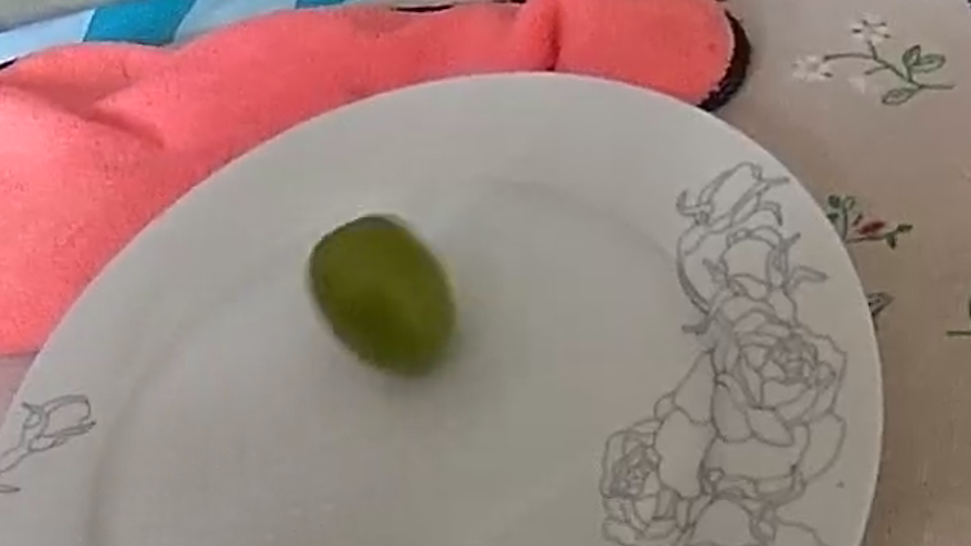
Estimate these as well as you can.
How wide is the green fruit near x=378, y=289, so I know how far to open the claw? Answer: 27 millimetres
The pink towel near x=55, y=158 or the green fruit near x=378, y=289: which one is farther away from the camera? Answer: The pink towel
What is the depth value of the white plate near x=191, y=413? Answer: 271 millimetres
